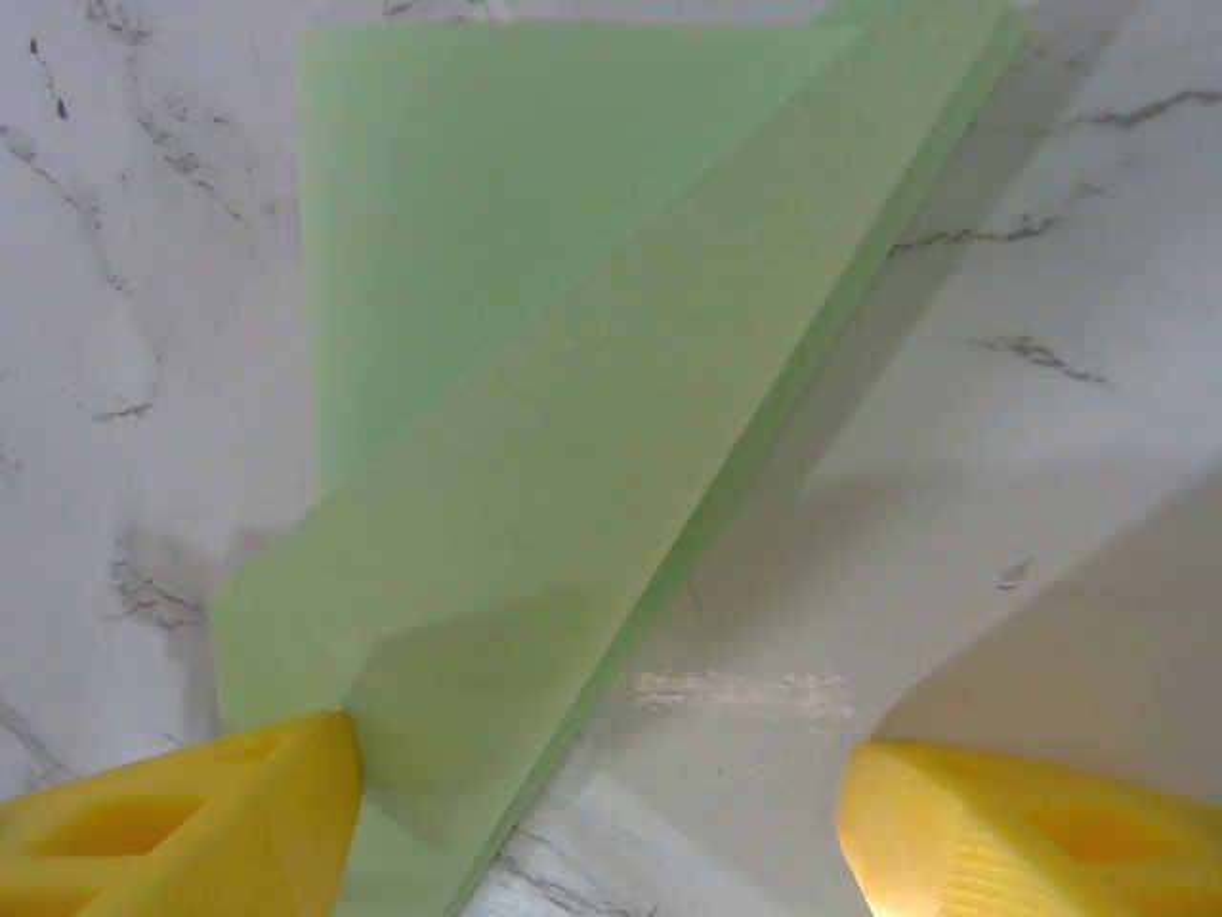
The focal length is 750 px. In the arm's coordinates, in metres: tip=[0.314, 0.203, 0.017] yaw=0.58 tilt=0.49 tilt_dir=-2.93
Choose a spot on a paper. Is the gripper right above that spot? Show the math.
Paper: pixel (468, 591)
Where the gripper would land: (646, 715)
Gap right in the picture ≈ -0.018 m
Gap up in the picture ≈ 0.019 m
Picture right, in the arm's axes = (cos(yaw), sin(yaw)) = (cos(0.58), sin(0.58)) = (0.836, 0.548)
Picture up, in the arm's axes = (-sin(yaw), cos(yaw)) = (-0.548, 0.836)
Move = gap right × picture right + gap up × picture up = -0.018 × (0.836, 0.548) + 0.019 × (-0.548, 0.836) = (-0.025, 0.006) m
Target = tip + move = (0.314, 0.203) + (-0.025, 0.006) = (0.289, 0.209) m
Distance to move = √((-0.025)² + 0.006²) = 0.026 m
Lined up (within 0.02 m)? 0.026 ≥ 0.02, so no
